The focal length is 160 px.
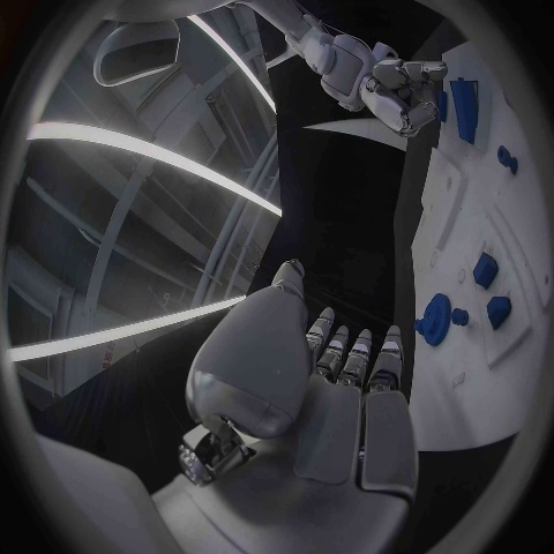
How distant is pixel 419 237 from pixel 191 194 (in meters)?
2.922

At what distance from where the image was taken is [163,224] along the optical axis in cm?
203.6

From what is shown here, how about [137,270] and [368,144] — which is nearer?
[368,144]

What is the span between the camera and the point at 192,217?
7.920 feet

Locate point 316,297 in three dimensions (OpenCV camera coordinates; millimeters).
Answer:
(314, 129, 1291)

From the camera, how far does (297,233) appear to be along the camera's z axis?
1469 millimetres

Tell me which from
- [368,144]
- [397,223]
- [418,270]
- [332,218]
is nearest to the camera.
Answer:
[418,270]

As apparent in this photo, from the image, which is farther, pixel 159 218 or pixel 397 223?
pixel 159 218

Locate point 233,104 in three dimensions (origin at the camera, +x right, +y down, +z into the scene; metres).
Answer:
(-0.772, -2.367, 2.004)

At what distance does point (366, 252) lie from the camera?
3.729 feet

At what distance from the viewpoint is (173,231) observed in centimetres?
221.8

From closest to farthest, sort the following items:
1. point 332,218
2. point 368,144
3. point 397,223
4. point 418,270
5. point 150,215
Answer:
point 418,270 < point 397,223 < point 368,144 < point 332,218 < point 150,215

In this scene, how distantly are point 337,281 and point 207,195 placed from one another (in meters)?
2.462

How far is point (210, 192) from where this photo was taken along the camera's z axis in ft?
8.270

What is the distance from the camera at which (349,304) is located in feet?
3.646

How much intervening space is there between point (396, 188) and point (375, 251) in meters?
0.412

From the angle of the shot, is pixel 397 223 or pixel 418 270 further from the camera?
pixel 397 223

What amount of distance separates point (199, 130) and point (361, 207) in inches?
95.25

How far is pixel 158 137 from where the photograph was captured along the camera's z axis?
1.405 meters

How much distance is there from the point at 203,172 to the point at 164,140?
100.8 cm

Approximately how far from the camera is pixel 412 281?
0.798 ft

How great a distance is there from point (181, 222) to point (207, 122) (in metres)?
1.374

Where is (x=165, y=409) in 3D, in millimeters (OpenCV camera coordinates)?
(-491, 455, 488)
